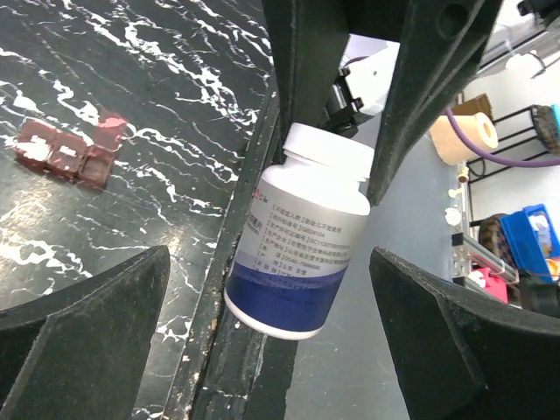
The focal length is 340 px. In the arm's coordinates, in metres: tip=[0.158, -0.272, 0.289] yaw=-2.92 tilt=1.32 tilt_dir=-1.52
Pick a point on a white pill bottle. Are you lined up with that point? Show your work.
White pill bottle: at (310, 210)
Going straight down, the gripper lands at: (269, 254)
Offset right in the image ≈ -0.001 m
Offset up in the image ≈ 0.010 m
Image right, in the arm's axes = (cos(yaw), sin(yaw)) = (cos(-2.92), sin(-2.92)) = (-0.976, -0.220)
Image up, in the arm's axes = (-sin(yaw), cos(yaw)) = (0.220, -0.976)
Move = offset right · image right + offset up · image up = -0.001 · (-0.976, -0.220) + 0.010 · (0.220, -0.976) = (0.003, -0.010) m
Goal = tip + move = (0.158, -0.272) + (0.003, -0.010) = (0.161, -0.282) m
Distance to move = √(0.003² + (-0.010)²) = 0.010 m
Lined up (within 0.02 m)? 0.010 < 0.02, so yes
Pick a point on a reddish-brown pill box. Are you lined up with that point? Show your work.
Reddish-brown pill box: at (66, 157)
Going straight down, the gripper lands at: (269, 254)
Offset right in the image ≈ -0.086 m
Offset up in the image ≈ 0.145 m
Image right, in the arm's axes = (cos(yaw), sin(yaw)) = (cos(-2.92), sin(-2.92)) = (-0.976, -0.220)
Image up, in the arm's axes = (-sin(yaw), cos(yaw)) = (0.220, -0.976)
Move = offset right · image right + offset up · image up = -0.086 · (-0.976, -0.220) + 0.145 · (0.220, -0.976) = (0.116, -0.123) m
Goal = tip + move = (0.158, -0.272) + (0.116, -0.123) = (0.274, -0.395) m
Distance to move = √(0.116² + (-0.123)²) = 0.169 m
Lined up (within 0.02 m)? 0.169 ≥ 0.02, so no
